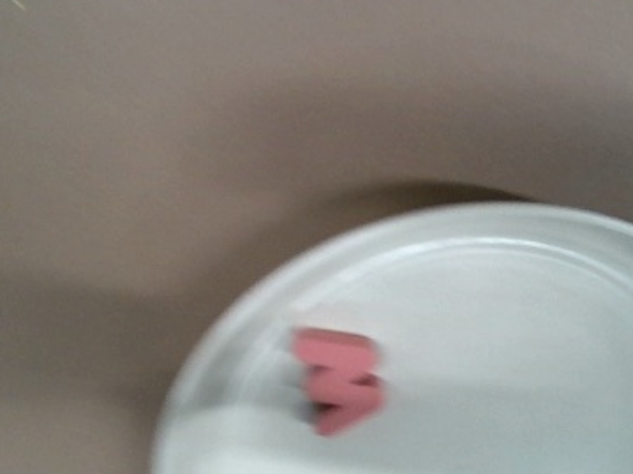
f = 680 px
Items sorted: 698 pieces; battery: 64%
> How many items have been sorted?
698 pieces
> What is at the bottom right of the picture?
It is a round, whitish plate with a raised rim.
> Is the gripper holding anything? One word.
Nothing
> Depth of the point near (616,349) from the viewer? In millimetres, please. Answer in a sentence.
The point near (616,349) lies at roughly 209 mm from the camera.
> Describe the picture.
A blurry view from above shows a small reddish-pink, letter-shaped object on a round, whitish plate, resting on a plain brownish surface.
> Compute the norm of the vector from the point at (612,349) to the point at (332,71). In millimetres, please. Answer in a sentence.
distance from the point at (612,349) to the point at (332,71) is roughly 121 mm
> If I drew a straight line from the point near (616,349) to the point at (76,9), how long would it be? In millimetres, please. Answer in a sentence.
The straight-line distance between the point near (616,349) and the point at (76,9) is 186 mm.
